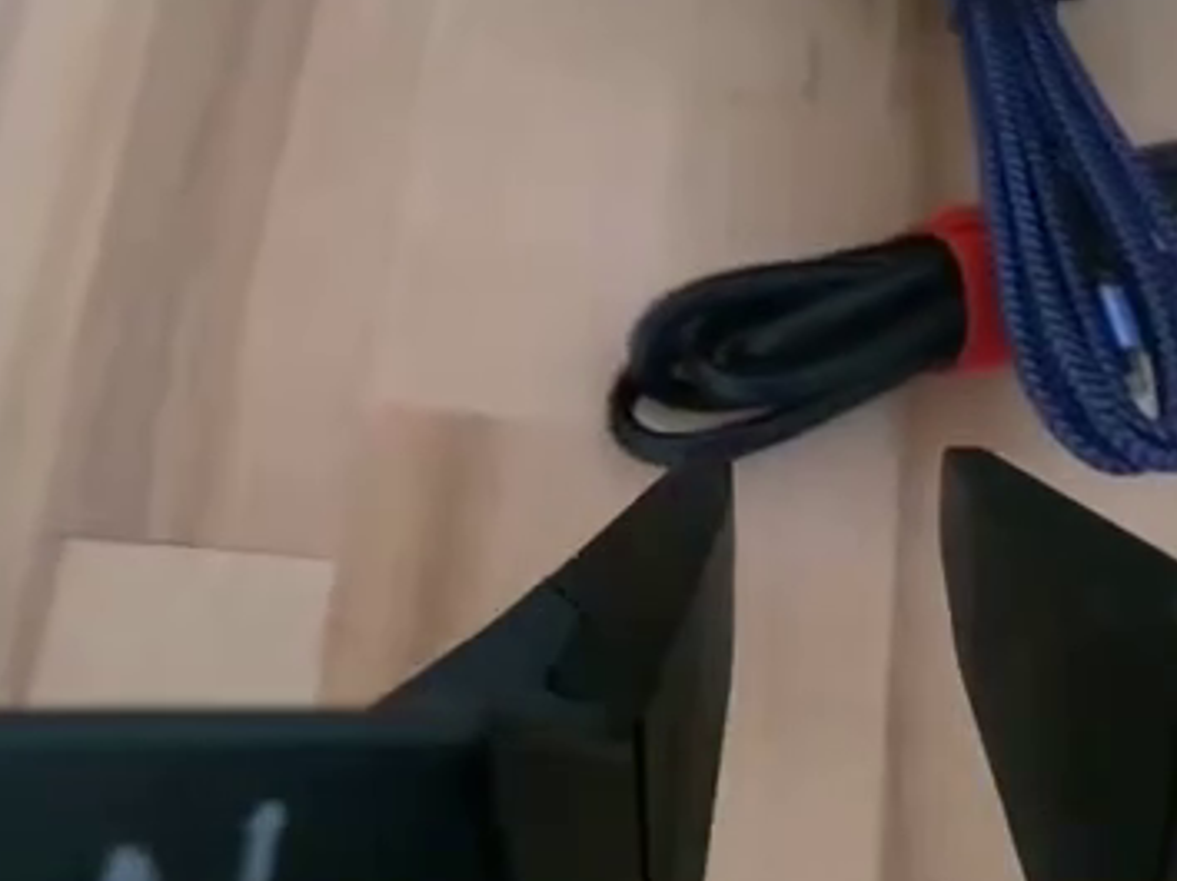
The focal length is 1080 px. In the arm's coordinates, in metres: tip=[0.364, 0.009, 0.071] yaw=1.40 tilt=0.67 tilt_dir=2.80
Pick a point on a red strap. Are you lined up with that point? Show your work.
Red strap: at (955, 224)
Where the gripper would land if it went straight down: (752, 564)
Gap right in the picture ≈ 0.031 m
Gap up in the picture ≈ 0.052 m
Picture right, in the arm's axes = (cos(yaw), sin(yaw)) = (cos(1.40), sin(1.40)) = (0.170, 0.985)
Picture up, in the arm's axes = (-sin(yaw), cos(yaw)) = (-0.985, 0.170)
Move = gap right · picture right + gap up · picture up = 0.031 · (0.170, 0.985) + 0.052 · (-0.985, 0.170) = (-0.046, 0.039) m
Goal = tip + move = (0.364, 0.009) + (-0.046, 0.039) = (0.318, 0.048) m
Distance to move = √((-0.046)² + 0.039²) = 0.060 m
Lined up (within 0.02 m)? 0.060 ≥ 0.02, so no
